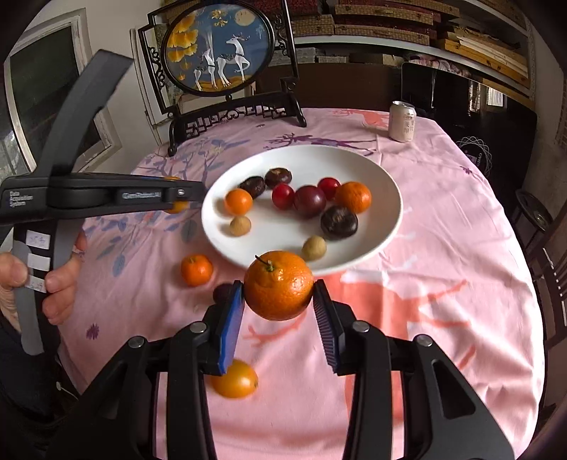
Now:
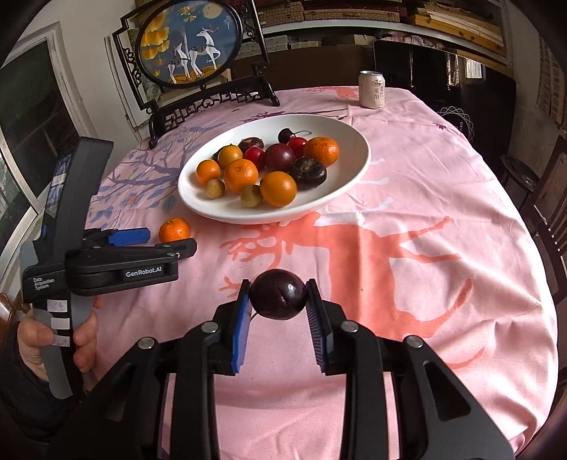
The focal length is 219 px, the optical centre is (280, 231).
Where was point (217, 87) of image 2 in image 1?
[243, 100]
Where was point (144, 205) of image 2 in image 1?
[161, 225]
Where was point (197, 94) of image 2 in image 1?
[222, 104]
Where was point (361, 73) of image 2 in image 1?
[394, 103]
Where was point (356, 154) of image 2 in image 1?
[387, 203]
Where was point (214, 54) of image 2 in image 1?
[243, 64]
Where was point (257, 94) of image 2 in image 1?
[284, 110]
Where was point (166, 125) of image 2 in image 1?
[187, 133]
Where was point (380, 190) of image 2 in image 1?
[406, 246]
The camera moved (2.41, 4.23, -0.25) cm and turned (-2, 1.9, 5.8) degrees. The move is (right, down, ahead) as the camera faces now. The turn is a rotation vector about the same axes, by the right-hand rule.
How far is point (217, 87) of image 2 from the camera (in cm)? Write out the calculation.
In image 1: (243, 100)
Lens distortion: too large to triangulate
Depth by eye ≈ 50.6 cm
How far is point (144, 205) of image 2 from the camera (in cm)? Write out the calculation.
In image 1: (161, 225)
Lens distortion: too large to triangulate
Depth by eye ≈ 30.4 cm
